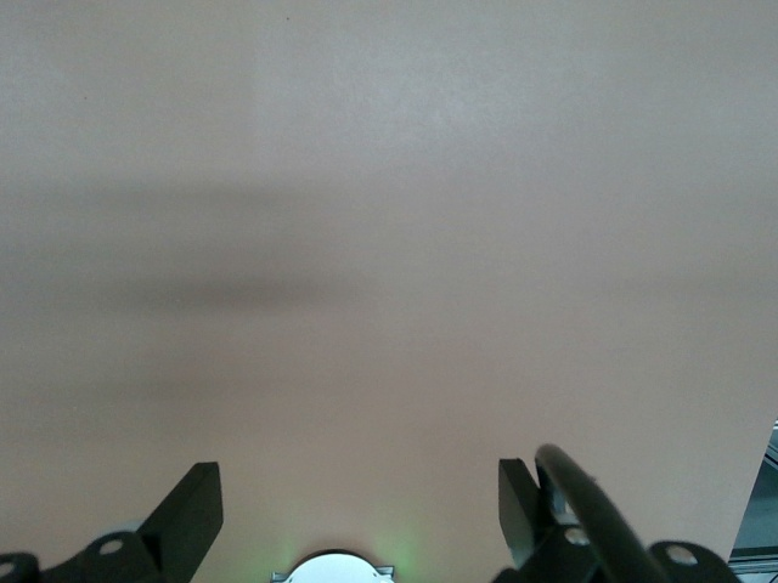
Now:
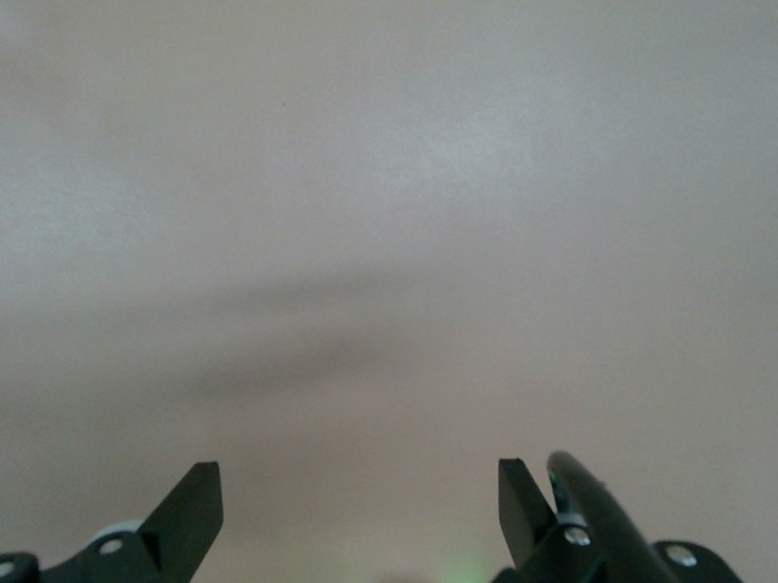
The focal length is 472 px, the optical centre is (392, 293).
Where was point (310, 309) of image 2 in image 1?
[283, 264]
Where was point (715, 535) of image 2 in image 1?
[630, 516]
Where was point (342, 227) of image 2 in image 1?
[333, 178]
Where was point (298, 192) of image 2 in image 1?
[288, 128]
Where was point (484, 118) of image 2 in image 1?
[510, 83]
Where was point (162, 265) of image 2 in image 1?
[108, 188]
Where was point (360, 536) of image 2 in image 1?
[302, 501]
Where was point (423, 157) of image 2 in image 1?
[437, 114]
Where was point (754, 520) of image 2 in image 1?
[664, 505]
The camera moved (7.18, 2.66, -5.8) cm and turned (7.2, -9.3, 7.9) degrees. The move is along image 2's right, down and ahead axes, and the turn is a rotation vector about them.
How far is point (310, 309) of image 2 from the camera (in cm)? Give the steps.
In image 1: (283, 264)
Lens distortion: small
Without the rotation = (283, 264) rotated by (-7.2, 9.3, -7.9) degrees = (362, 333)
Parallax in x = 362 - 310 = 52 px
Pixels from centre = 362 - 392 = -30 px
Depth = (focal length * move right - pixels from centre * move ahead) / parallax = (472 * 7.18 - (-30) * (-5.8)) / 52 = (3388.96 - 174) / 52 = 3214.96 / 52 = 61.8 cm
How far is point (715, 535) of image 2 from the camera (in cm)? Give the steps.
In image 1: (630, 516)
Lens distortion: small
Without the rotation = (630, 516) rotated by (-7.2, 9.3, -7.9) degrees = (798, 577)
Parallax in x = 798 - 715 = 83 px
Pixels from centre = 798 - 392 = 406 px
Depth = (focal length * move right - pixels from centre * move ahead) / parallax = (472 * 7.18 - 406 * (-5.8)) / 83 = (3388.96 - (-2354.8)) / 83 = 5743.76 / 83 = 69.2 cm
